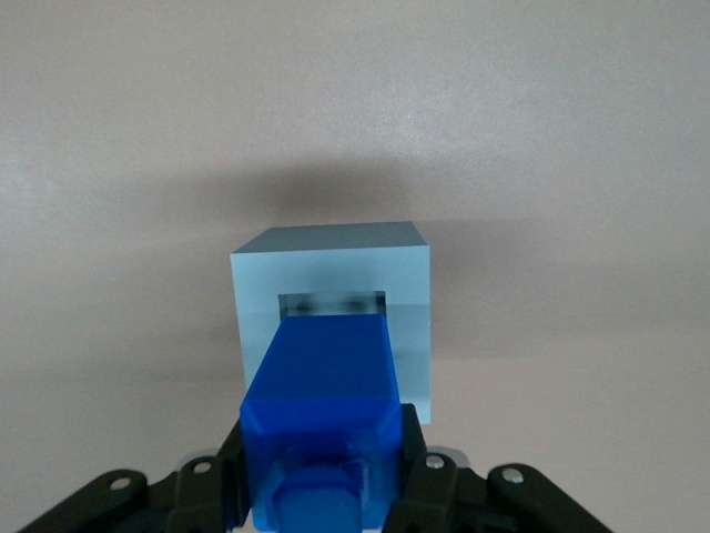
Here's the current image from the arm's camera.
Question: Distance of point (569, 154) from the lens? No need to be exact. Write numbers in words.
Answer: Twenty-six centimetres

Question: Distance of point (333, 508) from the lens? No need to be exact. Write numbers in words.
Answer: Ten centimetres

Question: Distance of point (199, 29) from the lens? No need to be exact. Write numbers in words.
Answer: Twenty-four centimetres

